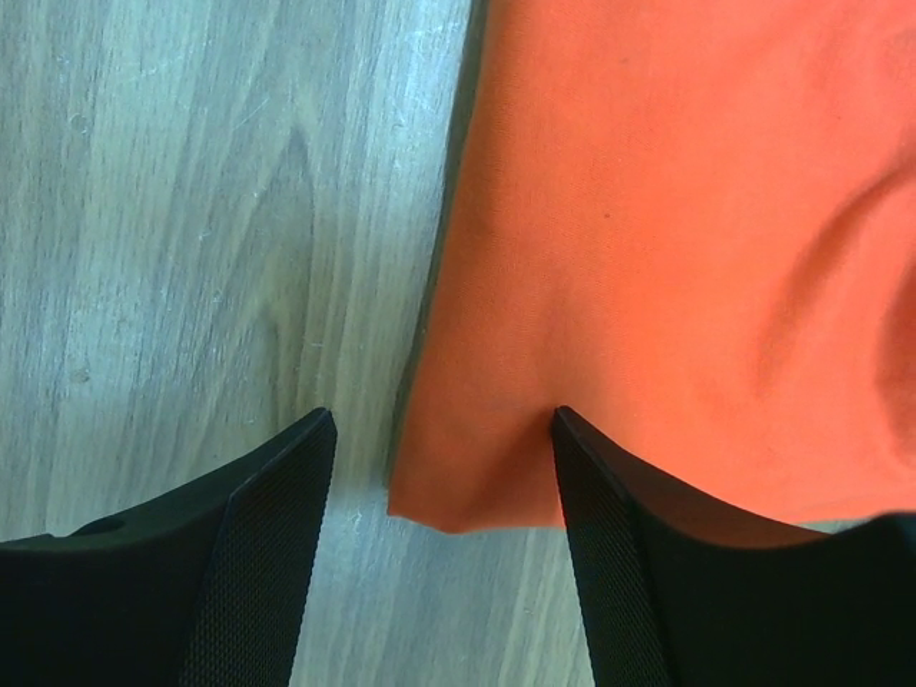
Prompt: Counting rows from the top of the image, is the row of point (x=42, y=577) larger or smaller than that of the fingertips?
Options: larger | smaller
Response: larger

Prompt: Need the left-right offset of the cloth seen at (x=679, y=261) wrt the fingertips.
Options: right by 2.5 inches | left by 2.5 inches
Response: right by 2.5 inches

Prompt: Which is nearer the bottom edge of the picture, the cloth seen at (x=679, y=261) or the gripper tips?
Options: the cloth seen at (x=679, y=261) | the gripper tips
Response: the gripper tips

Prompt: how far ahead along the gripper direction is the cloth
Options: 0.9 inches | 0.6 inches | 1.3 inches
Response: 1.3 inches

